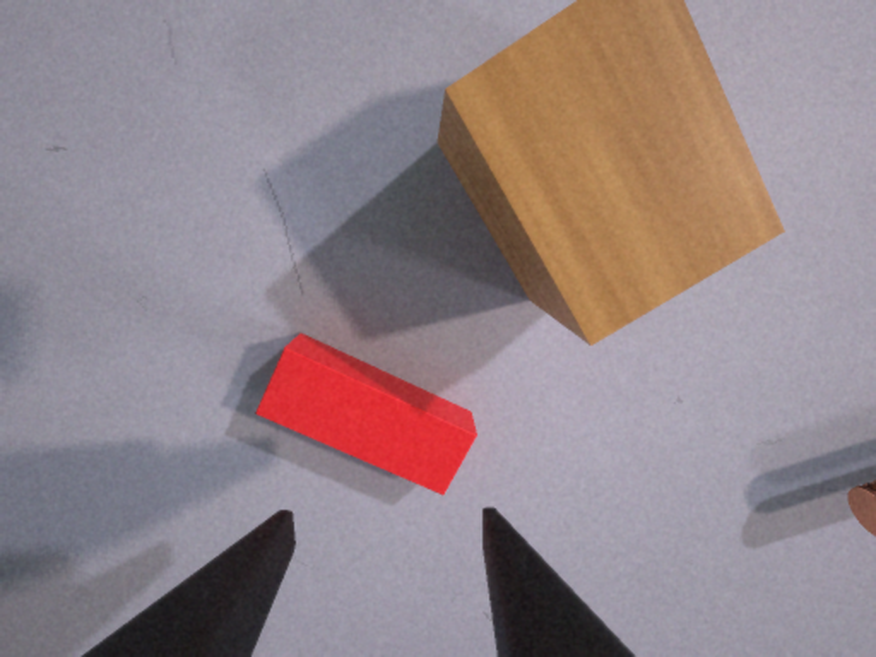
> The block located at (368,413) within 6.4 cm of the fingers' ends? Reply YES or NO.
YES.
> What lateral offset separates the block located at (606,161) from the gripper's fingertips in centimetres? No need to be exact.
Right: 4 cm.
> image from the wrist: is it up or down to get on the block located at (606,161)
Up.
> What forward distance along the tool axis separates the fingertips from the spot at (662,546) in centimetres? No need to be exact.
6 cm.
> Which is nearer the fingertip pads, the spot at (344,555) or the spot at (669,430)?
The spot at (344,555).
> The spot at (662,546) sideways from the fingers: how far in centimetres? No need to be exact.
Right: 9 cm.
